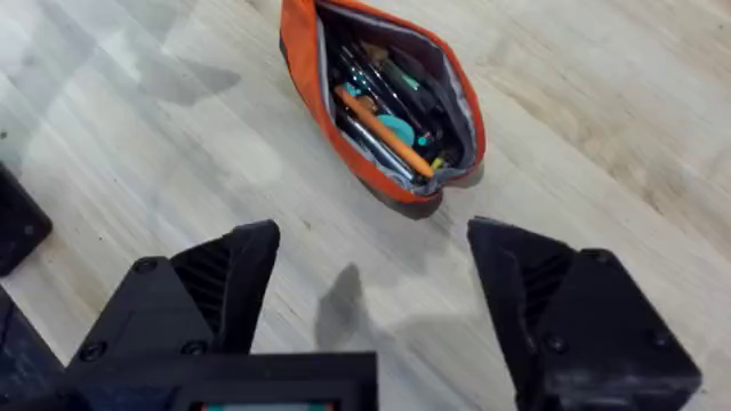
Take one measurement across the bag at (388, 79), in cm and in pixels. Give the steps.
True span ≈ 10.3 cm
Edges: (320, 125), (444, 42)
Apparent span = √((444 - 320)² + (125 - 42)²) = 149 px
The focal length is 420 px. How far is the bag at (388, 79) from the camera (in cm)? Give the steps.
Distance = focal length · true span / apparent span = 420 · 10.3 / 149 = 29.0 cm
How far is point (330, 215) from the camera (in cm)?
37.7
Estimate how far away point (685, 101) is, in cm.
36.8
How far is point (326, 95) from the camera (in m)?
0.297
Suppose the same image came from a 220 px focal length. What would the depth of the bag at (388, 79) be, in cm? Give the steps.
Distance = focal length · true span / apparent span = 220 · 10.3 / 149 = 15.2 cm
